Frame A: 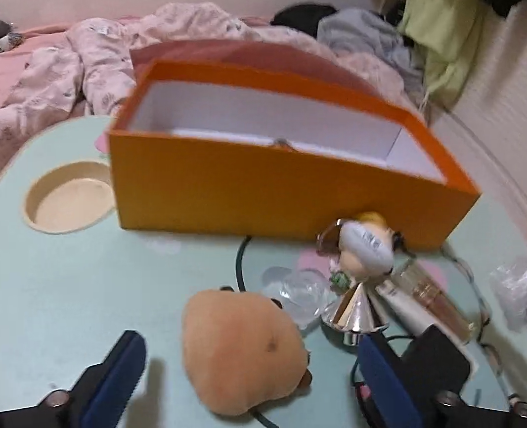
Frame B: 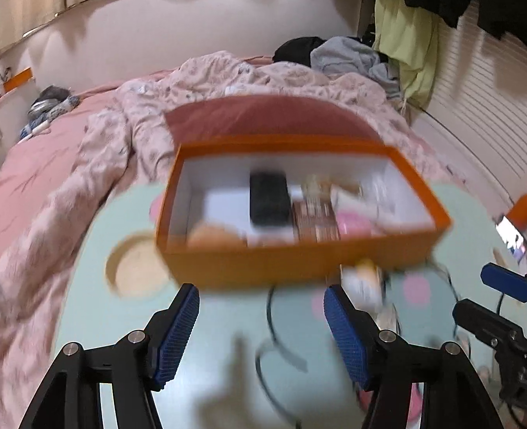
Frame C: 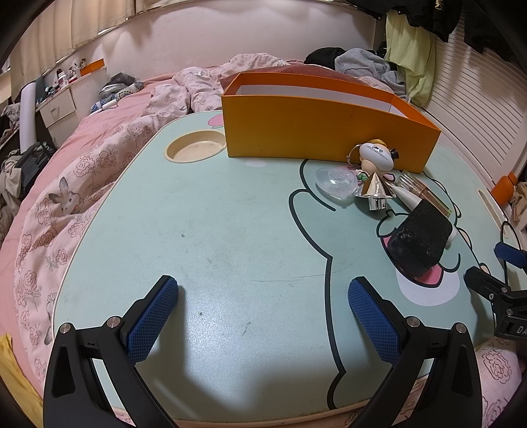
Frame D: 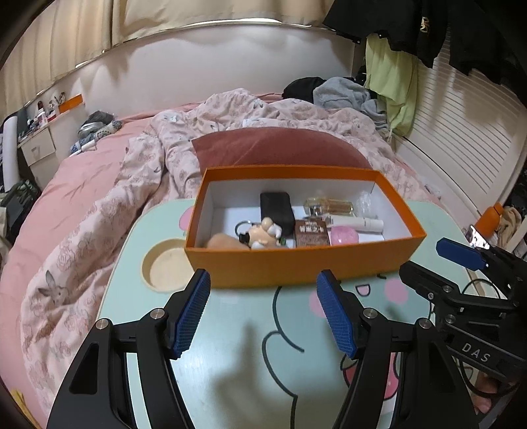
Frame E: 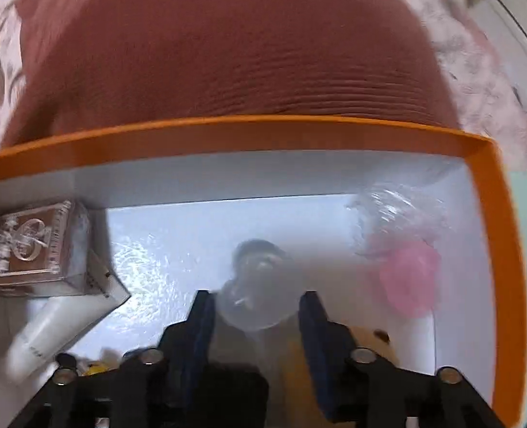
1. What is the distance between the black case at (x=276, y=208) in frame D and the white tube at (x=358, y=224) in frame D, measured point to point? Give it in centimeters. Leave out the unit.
11.2
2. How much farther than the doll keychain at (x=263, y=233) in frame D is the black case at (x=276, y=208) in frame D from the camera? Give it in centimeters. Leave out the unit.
3.5
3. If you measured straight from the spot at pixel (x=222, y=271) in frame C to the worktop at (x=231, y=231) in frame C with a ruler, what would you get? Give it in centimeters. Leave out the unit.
3.2
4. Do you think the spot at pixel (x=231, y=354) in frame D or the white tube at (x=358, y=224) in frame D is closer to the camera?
spot at pixel (x=231, y=354) in frame D
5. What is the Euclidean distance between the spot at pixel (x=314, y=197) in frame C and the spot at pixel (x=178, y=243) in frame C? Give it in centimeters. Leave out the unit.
11.2
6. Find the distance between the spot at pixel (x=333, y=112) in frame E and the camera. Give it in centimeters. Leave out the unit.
13.8
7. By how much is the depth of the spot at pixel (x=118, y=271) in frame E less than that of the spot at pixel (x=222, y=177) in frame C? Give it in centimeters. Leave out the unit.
4.1
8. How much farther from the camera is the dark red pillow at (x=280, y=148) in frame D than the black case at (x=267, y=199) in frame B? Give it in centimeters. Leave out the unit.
8.0
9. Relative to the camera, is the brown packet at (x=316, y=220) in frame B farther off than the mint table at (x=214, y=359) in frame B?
Yes
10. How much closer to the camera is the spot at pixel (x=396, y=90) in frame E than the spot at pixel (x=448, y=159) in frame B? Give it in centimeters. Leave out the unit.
53.7
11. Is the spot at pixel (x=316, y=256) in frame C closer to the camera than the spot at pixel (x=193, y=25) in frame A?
Yes
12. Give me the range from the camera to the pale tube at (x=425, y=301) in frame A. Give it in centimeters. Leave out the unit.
16.6
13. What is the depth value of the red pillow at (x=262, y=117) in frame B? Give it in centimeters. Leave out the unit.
29.5
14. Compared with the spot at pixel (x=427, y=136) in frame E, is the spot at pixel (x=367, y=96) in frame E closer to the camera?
No
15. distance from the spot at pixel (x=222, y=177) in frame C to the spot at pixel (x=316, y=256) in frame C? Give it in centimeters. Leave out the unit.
10.9
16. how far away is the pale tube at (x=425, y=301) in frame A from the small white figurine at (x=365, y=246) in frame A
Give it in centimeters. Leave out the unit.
5.9
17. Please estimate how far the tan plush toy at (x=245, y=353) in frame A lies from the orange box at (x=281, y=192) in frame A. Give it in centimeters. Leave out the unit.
8.9
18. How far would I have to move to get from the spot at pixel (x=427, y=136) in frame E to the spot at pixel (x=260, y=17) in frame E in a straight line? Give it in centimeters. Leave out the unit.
10.1
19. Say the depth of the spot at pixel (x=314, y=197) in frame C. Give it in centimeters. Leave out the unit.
16.4
